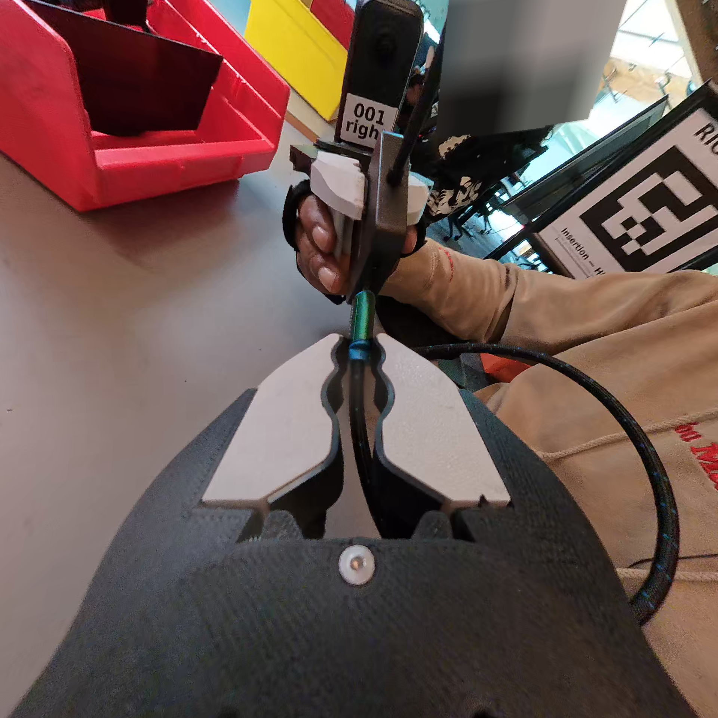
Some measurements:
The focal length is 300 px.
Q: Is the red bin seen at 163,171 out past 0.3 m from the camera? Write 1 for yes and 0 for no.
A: 0
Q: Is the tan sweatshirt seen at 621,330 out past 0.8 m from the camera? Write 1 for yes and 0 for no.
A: 0
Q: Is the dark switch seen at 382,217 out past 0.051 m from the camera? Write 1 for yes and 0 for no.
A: 1
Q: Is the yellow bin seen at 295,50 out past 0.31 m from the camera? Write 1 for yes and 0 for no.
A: 1
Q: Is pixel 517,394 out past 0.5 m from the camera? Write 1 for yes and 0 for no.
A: 0
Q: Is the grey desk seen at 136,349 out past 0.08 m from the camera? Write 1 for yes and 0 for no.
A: 1
